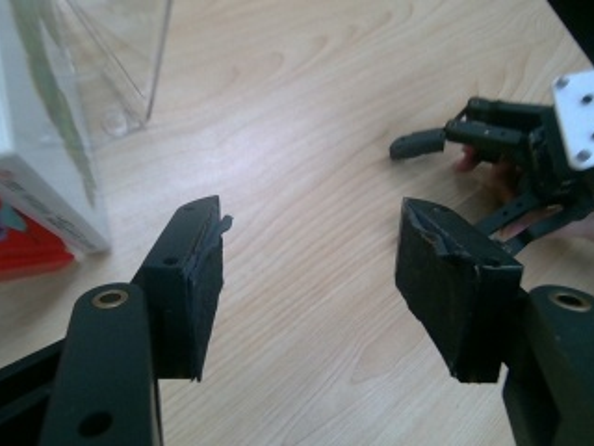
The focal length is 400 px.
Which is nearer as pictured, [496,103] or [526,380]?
[526,380]

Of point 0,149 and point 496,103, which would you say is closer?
point 0,149

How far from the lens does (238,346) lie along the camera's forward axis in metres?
0.237

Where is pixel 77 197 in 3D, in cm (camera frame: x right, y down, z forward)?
(-9.0, -1.0, 15.9)

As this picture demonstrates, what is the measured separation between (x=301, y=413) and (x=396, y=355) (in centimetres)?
7.9

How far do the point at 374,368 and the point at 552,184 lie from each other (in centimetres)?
16.5

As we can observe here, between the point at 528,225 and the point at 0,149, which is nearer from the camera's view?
the point at 0,149

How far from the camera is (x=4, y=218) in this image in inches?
6.62

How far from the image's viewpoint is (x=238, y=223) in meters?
0.260

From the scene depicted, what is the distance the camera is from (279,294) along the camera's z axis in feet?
0.844

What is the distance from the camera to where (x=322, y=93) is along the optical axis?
319 millimetres

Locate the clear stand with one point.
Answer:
(108, 56)

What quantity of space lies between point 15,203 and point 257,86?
205 millimetres

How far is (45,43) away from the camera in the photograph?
6.71 inches

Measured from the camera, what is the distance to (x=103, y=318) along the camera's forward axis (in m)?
0.064

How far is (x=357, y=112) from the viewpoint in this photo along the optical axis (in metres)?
0.329

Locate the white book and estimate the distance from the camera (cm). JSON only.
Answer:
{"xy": [17, 121], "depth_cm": 10.5}

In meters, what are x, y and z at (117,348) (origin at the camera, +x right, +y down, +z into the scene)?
(-0.026, 0.019, 0.058)

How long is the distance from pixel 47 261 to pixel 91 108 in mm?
106
